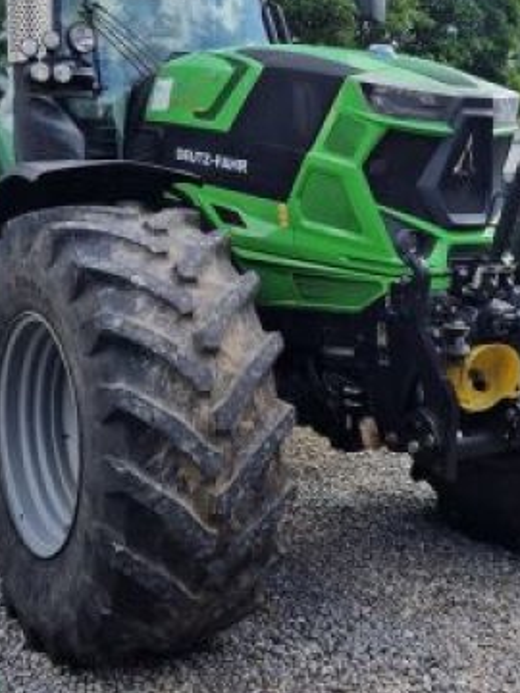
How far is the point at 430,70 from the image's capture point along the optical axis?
3415 mm

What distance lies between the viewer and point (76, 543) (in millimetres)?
2868

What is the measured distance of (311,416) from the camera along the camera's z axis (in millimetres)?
3642

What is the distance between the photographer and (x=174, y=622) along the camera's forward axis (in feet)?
8.98

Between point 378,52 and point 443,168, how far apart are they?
0.74 meters

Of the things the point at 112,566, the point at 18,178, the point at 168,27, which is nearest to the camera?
the point at 112,566

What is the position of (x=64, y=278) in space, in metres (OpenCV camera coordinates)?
(-0.53, -0.19, 2.87)

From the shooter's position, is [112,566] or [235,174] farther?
[235,174]

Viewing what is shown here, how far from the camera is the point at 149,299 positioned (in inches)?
107

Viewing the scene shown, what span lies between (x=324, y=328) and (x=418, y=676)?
3.41 ft

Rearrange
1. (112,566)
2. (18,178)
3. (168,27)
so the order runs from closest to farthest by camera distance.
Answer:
(112,566) → (18,178) → (168,27)

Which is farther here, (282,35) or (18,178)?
(282,35)

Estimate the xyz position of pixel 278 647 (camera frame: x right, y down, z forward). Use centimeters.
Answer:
(5, 85, 314)

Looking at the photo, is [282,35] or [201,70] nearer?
[201,70]

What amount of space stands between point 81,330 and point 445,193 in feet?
4.00

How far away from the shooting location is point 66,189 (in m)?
3.35

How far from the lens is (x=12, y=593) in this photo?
3160 millimetres

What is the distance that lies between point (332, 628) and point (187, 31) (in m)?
2.25

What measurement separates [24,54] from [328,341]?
1.38m

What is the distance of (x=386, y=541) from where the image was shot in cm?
413

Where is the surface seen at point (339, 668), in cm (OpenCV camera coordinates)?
(22, 87, 303)

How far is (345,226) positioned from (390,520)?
164cm

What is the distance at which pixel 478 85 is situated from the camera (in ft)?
11.0
